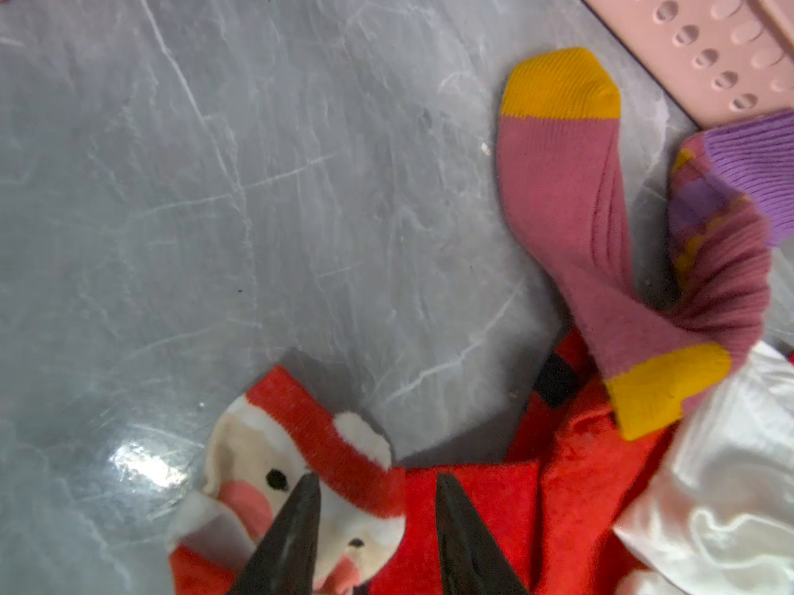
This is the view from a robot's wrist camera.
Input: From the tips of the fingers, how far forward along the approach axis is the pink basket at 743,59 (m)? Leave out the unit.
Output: 0.126
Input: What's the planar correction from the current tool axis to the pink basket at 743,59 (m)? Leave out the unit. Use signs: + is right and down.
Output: +0.169, -0.112
